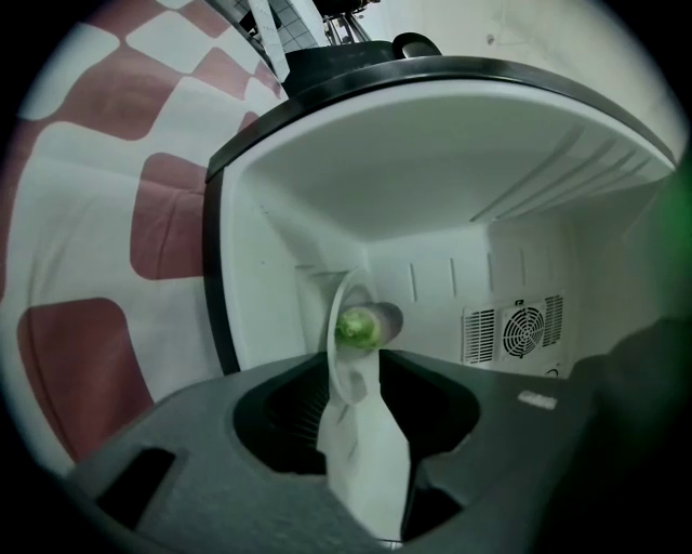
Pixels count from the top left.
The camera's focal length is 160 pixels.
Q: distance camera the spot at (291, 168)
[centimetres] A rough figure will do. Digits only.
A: 7
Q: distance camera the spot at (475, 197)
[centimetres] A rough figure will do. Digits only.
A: 12
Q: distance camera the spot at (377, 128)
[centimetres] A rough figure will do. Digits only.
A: 5
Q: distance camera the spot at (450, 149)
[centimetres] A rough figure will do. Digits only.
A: 6
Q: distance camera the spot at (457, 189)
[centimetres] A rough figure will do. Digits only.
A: 11
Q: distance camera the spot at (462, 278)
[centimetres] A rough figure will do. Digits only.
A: 21
